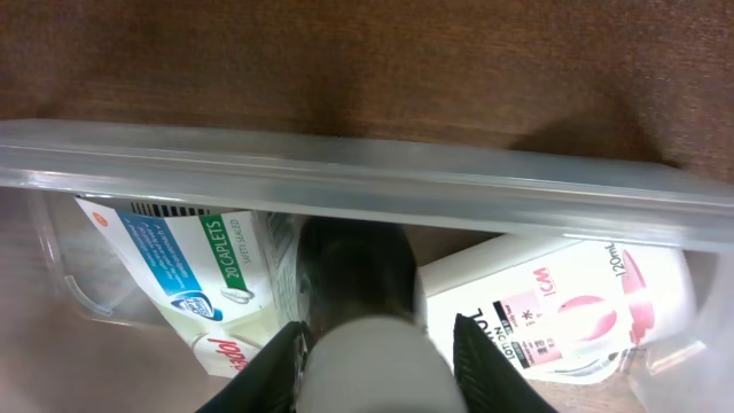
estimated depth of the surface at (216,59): 153 millimeters
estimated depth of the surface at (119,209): 107 millimeters
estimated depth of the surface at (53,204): 189 millimeters
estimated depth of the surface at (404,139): 154 millimeters
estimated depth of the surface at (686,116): 138 millimeters
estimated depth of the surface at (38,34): 160 millimeters
